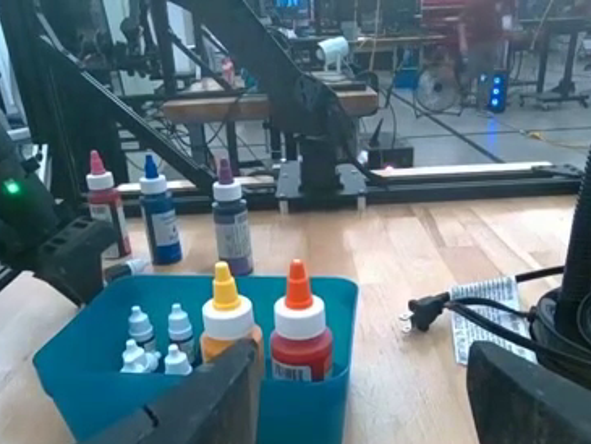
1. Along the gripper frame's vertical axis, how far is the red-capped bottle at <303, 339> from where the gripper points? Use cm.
6.2 cm down
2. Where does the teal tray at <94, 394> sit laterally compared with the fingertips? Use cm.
13.1 cm to the left
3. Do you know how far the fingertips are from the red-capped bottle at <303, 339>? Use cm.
16.3 cm
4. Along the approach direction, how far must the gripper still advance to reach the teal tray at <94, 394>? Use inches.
6.0 in
